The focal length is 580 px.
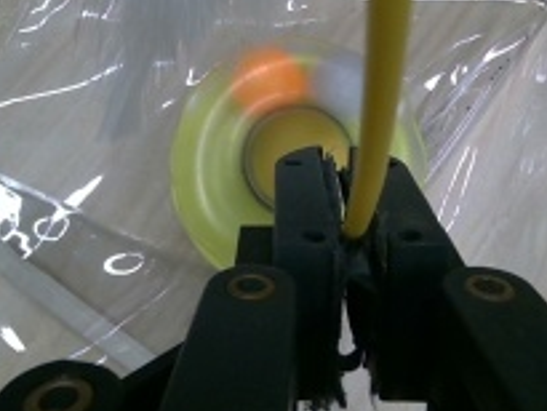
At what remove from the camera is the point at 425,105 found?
253 millimetres

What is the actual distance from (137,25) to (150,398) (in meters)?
0.203

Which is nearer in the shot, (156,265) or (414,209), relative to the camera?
(414,209)

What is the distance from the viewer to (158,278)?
0.782 feet

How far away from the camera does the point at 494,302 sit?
0.234ft

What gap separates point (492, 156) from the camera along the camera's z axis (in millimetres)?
255

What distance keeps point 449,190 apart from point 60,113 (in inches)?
6.64

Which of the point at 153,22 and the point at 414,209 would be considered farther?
the point at 153,22

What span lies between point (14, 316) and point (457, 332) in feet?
0.688

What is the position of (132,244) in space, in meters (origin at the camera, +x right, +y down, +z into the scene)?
(-0.057, 0.015, 0.238)

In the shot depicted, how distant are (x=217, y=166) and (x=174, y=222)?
0.190 ft

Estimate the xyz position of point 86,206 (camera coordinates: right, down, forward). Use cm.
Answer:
(-7.6, 0.0, 23.7)

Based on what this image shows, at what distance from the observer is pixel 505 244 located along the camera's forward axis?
0.255 meters

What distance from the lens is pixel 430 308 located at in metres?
0.081

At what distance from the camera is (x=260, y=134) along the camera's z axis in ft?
0.616

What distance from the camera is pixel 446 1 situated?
254mm

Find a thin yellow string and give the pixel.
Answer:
[382,36]

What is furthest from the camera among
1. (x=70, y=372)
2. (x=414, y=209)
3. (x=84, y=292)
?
(x=84, y=292)
